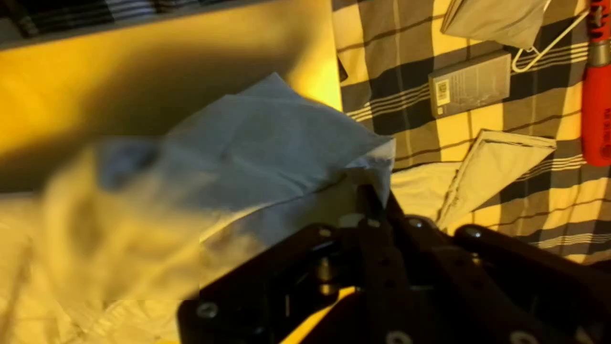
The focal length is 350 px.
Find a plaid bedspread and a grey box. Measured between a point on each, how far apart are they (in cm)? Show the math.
Plaid bedspread: at (382, 48), depth ≈ 72.5 cm
Grey box: at (470, 86), depth ≈ 78.7 cm
Gap in the image plane ≈ 22.2 cm
Depth gap = 78.7 − 72.5 = 6.2 cm
Total distance = √(gap in the image plane² + depth gap²) = √(22.2² + 6.2²) = 23.0 cm
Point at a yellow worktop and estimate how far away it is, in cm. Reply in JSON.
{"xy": [43, 77], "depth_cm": 28.8}
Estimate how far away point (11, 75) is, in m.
0.284
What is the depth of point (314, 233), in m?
0.118
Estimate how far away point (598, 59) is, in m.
0.761
